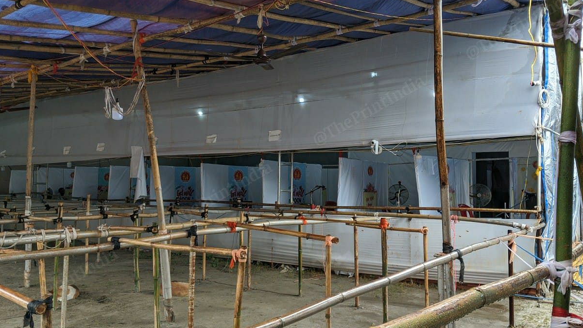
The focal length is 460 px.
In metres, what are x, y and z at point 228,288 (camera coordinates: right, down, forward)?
(-1.05, 2.09, 7.79)

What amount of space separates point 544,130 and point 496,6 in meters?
2.04

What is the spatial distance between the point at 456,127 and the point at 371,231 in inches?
91.3

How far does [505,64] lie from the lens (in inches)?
284

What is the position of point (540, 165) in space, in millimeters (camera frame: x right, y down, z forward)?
(3692, 22, 6856)

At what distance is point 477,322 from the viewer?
230 inches

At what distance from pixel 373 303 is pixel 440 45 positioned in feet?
14.4

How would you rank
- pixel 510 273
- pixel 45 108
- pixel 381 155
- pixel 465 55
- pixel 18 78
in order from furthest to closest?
1. pixel 45 108
2. pixel 381 155
3. pixel 18 78
4. pixel 465 55
5. pixel 510 273

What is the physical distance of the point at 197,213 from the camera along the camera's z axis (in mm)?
7468

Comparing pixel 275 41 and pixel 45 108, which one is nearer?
pixel 275 41

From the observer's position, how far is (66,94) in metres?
13.9

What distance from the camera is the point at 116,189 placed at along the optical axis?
13.5 meters

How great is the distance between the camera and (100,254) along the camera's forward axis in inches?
424

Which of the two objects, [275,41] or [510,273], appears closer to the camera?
[510,273]

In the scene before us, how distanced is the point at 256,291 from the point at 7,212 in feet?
15.1

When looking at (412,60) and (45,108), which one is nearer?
(412,60)

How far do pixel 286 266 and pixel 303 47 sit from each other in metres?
4.39

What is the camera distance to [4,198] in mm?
12760

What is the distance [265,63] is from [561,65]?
7.92 m

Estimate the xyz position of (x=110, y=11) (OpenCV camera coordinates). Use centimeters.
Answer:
(-226, -190, 580)

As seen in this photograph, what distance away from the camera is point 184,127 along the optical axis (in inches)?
449

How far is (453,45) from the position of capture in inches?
302

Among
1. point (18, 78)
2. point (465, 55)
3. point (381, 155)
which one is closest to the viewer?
point (465, 55)
